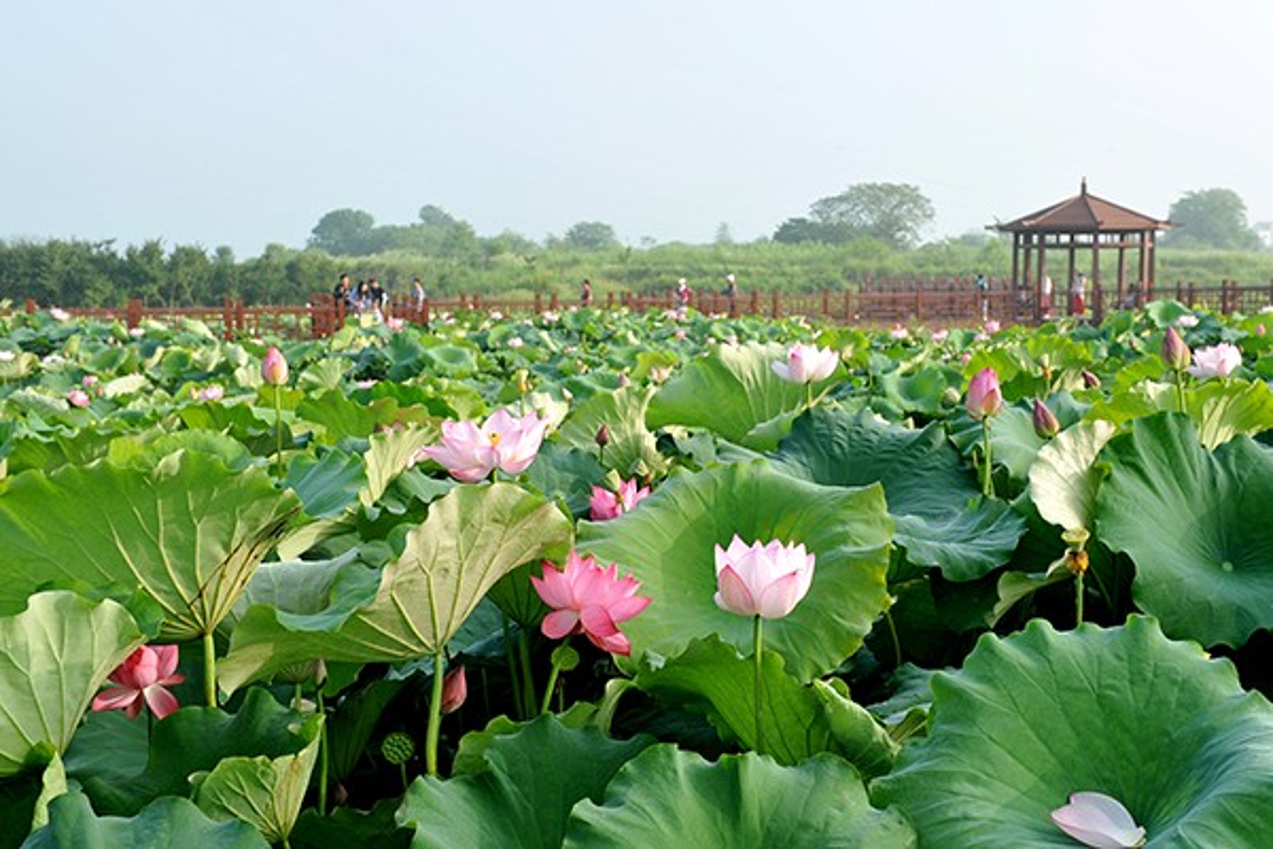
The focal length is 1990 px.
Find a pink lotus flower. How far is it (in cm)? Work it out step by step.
Pixel: (486, 446)
Endpoints: (416, 457), (542, 436)
Apparent size = √((542 − 416)² + (457 − 436)²) = 128 px
Actual size ≈ 21.3 cm
Depth = focal length × actual size / apparent size = 1990 × 21.3 / 128 = 331.1 cm
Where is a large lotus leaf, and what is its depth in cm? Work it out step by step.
Pixel: (410, 586)
Endpoints: (223, 684), (559, 510)
Apparent size = √((559 − 223)² + (684 − 510)²) = 378 px
Actual size ≈ 59.7 cm
Depth = focal length × actual size / apparent size = 1990 × 59.7 / 378 = 314.3 cm
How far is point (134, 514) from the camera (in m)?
3.186
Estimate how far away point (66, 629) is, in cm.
311.2
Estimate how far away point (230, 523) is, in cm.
318.3
